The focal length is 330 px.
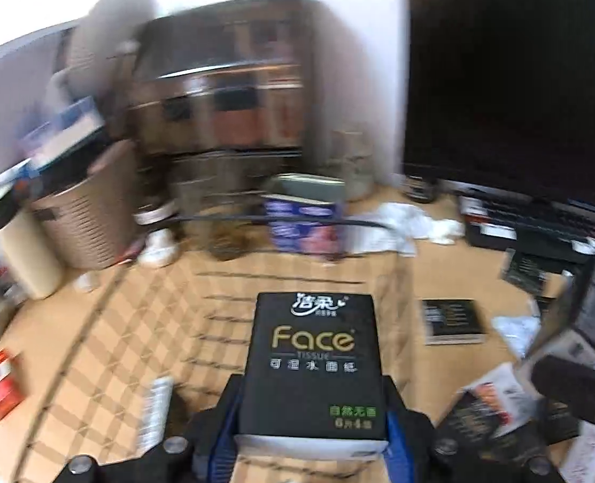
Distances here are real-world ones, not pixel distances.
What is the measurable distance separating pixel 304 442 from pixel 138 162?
460mm

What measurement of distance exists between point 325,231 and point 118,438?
1.005 ft

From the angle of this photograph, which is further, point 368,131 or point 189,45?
point 368,131

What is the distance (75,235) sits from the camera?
0.383m

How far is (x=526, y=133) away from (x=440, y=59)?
127mm

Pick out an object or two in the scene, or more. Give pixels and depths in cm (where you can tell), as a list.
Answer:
- beige bin (82,217): 36.7 cm
- dark monitor (552,94): 25.2 cm
- blue box (306,227): 37.0 cm
- black wire basket (226,222)

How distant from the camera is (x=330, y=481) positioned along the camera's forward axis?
0.200m

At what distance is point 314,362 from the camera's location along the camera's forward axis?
101mm

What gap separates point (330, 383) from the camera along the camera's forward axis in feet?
0.310

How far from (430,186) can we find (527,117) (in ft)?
0.689

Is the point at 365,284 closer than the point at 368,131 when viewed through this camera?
Yes

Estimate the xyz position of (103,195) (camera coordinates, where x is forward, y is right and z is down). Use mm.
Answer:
(383, -257, -71)

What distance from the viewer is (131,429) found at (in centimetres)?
24.1

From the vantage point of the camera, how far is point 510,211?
41.9cm

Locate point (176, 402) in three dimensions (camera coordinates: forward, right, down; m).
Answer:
(0.228, -0.099, 0.125)

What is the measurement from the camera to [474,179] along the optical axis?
34.5cm

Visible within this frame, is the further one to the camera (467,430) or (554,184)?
(554,184)

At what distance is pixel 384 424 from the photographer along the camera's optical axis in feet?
0.272
